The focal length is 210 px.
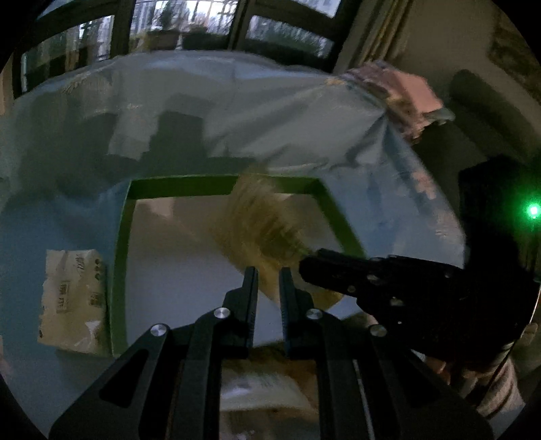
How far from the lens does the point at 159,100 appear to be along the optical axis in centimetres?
28.7

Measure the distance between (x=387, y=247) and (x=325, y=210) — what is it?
6.18 inches

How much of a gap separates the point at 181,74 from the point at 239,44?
2.517 ft

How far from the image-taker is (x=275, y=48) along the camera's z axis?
876 millimetres

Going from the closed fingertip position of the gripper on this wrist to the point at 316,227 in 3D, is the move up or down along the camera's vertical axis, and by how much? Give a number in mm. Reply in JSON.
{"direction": "up", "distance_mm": 26}

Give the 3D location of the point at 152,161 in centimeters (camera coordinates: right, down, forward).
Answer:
(-21.9, -11.0, 32.5)

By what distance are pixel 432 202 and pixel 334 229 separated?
0.43 metres

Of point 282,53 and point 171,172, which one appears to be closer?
point 171,172

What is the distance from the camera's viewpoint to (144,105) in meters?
0.28

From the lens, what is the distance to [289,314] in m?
0.08

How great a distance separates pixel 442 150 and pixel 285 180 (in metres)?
0.73

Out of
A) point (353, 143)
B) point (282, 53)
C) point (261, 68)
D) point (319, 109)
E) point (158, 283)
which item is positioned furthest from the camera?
point (282, 53)

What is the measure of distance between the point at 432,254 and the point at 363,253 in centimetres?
31.0

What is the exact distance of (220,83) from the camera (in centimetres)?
31.7

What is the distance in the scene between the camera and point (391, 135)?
1.742ft

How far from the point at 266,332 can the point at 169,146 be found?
342mm

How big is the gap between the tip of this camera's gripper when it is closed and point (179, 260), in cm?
14.1

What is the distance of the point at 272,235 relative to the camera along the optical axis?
138 mm

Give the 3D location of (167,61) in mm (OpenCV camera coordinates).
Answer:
(-198, -305, 270)

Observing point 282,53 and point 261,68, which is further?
point 282,53

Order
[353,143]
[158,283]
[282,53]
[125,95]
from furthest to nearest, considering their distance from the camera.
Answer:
[282,53] > [353,143] > [125,95] > [158,283]

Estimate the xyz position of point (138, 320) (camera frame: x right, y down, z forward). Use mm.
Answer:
(-134, 99, 159)

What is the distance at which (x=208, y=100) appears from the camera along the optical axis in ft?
1.07

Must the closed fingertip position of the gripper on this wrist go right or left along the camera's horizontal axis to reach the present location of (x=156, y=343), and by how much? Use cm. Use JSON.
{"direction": "left", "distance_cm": 4.1}

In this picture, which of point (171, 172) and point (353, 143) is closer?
point (171, 172)

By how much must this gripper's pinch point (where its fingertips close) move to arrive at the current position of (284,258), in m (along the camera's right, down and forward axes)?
(0.009, -0.011, 0.003)

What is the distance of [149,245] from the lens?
0.22m
